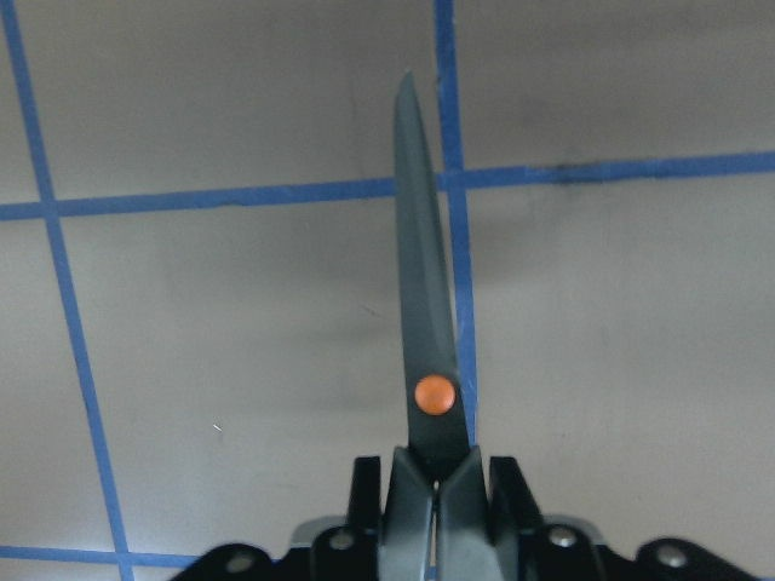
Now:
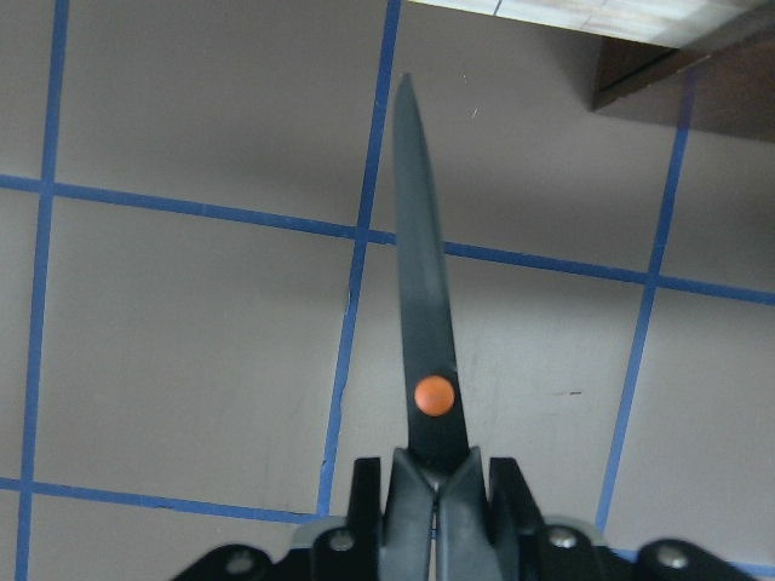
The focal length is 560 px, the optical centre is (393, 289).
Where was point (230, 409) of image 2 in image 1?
[284, 27]
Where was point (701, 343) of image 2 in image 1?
out of view
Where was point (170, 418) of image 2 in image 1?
[203, 63]
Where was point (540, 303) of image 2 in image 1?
out of view
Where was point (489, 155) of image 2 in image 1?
out of view
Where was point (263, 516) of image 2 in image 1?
[366, 192]
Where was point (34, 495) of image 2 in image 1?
[63, 221]
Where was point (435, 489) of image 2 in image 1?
moved
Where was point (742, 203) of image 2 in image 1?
out of view
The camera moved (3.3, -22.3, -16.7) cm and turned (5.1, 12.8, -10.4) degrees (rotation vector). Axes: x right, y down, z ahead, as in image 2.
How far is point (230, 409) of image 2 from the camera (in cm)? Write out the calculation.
Match in image 1: (284, 27)
Lens distortion: small
Without the rotation = (284, 27) rotated by (-5.1, -12.8, 10.4) degrees = (201, 45)
Shift in y = 45 - 409 = -364 px
Pixels from centre = 45 - 289 = -244 px
Depth = (focal length * move down - pixels from centre * move ahead) / shift = (560 * (-22.3) - (-244) * (-16.7)) / (-364) = (-12488 - 4074.8) / (-364) = -16562.8 / (-364) = 45.5 cm
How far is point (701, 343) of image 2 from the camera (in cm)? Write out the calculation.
Match in image 1: out of view, so can't triangulate
Depth: about 46.8 cm
